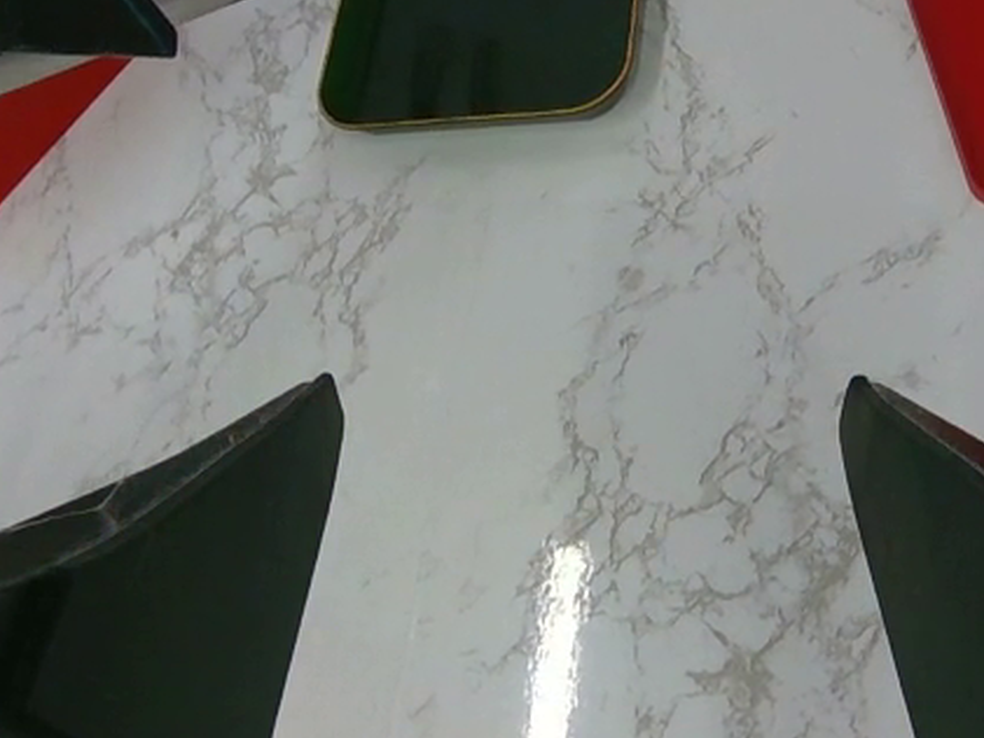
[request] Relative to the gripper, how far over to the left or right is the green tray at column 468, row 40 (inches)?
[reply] left by 2.7 inches
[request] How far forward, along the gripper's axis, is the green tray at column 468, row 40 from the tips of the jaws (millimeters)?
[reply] 355 millimeters
